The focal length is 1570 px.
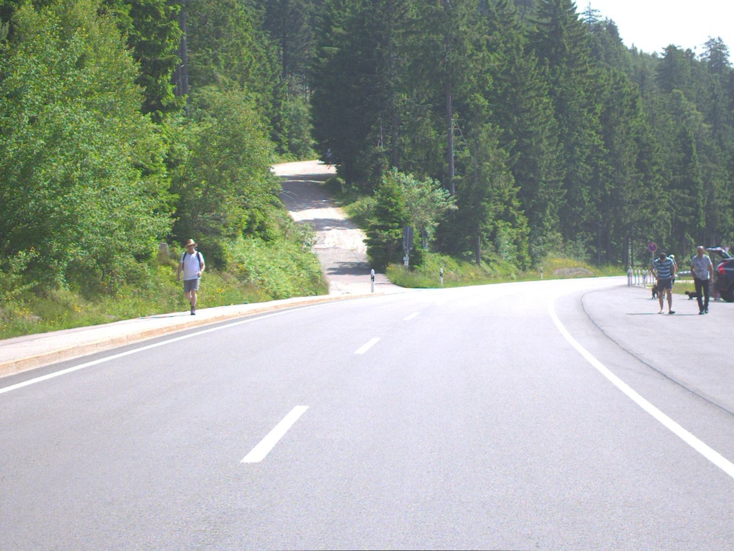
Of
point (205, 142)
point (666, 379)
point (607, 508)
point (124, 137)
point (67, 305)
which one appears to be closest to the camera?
point (607, 508)

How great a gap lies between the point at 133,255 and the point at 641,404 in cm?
2357

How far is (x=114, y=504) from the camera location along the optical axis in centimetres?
941

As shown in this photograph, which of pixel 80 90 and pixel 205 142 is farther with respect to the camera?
pixel 205 142

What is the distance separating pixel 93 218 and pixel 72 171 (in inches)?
46.0

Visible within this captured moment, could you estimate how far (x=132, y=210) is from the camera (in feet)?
124

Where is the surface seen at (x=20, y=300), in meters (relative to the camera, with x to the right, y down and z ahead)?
(-6.92, 0.50, 31.50)

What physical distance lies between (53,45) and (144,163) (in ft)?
12.6

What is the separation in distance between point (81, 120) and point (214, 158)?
20.7 m

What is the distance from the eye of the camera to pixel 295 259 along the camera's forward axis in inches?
2491

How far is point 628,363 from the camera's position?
2172 centimetres

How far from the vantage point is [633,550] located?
8.14 m

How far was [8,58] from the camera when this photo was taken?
38.4m

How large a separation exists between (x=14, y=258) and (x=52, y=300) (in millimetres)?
1264

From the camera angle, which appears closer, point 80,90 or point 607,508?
point 607,508

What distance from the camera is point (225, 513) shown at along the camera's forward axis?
29.9 feet

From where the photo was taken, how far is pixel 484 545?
8.24 m

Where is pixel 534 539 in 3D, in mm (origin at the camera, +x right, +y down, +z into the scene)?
(897, 1405, 8413)

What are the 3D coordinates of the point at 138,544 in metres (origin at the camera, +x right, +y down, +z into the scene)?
(-1.19, 1.39, 8.21)

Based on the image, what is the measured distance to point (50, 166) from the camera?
3318 cm

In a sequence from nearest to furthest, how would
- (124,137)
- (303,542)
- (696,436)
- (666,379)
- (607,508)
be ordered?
(303,542) → (607,508) → (696,436) → (666,379) → (124,137)

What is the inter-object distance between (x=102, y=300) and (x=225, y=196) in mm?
17272

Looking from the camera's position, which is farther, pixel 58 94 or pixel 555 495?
pixel 58 94
